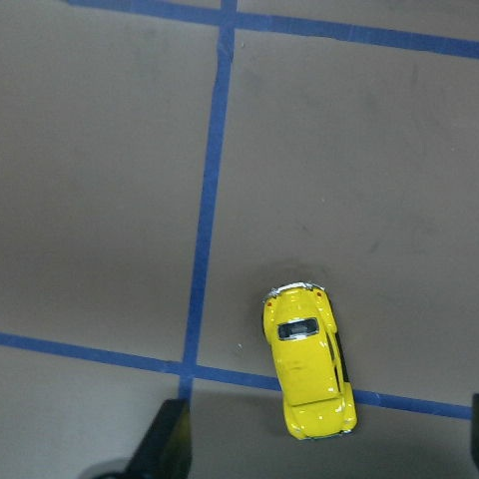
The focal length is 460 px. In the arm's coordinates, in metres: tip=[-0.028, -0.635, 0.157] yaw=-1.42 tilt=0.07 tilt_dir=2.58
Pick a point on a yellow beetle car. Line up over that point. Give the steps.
Yellow beetle car: pixel (298, 323)
Going straight down, the gripper lands at: (322, 297)
Offset right in the image ~ -0.015 m
Offset up in the image ~ -0.013 m
Image right, in the arm's axes = (cos(yaw), sin(yaw)) = (cos(-1.42), sin(-1.42)) = (0.150, -0.989)
Image up, in the arm's axes = (-sin(yaw), cos(yaw)) = (0.989, 0.150)
Move = offset right * image right + offset up * image up = -0.015 * (0.150, -0.989) + (-0.013) * (0.989, 0.150) = (-0.015, 0.013) m
New position = tip + move = (-0.028, -0.635) + (-0.015, 0.013) = (-0.043, -0.622) m
Distance to move = sqrt((-0.015)**2 + 0.013**2) = 0.01985 m
Lined up already (within 0.02 m)? 0.01985 < 0.02, so yes
